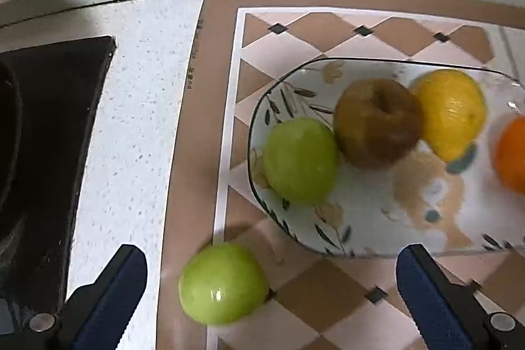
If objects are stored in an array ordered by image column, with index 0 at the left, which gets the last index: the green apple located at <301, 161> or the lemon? the lemon
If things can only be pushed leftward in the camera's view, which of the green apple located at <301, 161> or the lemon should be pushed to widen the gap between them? the green apple
